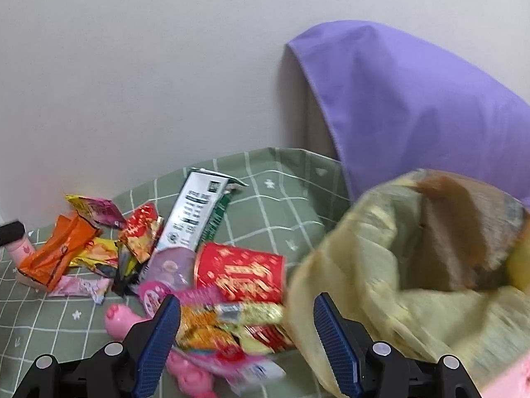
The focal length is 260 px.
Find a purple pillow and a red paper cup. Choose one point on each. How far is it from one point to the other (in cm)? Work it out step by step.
Purple pillow: pixel (432, 109), depth ≈ 24.2 cm
Red paper cup: pixel (242, 273), depth ≈ 23.9 cm
Difference in the image plane ≈ 31.9 cm
Depth difference = 24.2 - 23.9 = 0.3 cm
Total distance = √(difference in the image plane² + depth difference²) = √(31.9² + 0.3²) = 31.9 cm
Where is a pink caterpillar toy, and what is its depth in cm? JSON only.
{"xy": [188, 375], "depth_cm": 19.6}
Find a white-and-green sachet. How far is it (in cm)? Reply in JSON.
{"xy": [197, 213], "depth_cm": 30.3}
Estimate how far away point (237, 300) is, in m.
0.229
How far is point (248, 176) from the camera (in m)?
0.365
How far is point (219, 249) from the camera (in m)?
0.257
